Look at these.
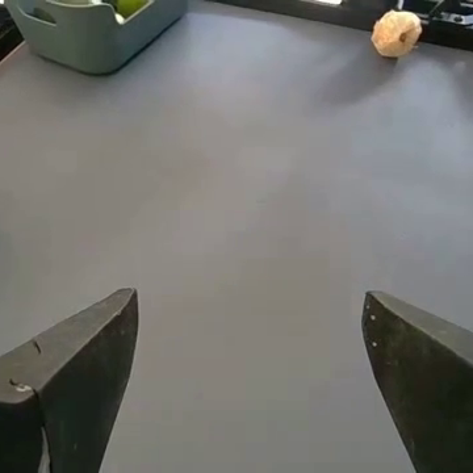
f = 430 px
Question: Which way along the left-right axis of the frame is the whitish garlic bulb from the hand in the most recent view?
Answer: right

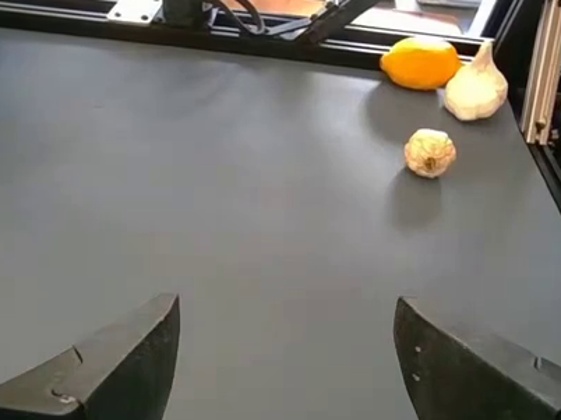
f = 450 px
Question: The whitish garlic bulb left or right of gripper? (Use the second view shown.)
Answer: right

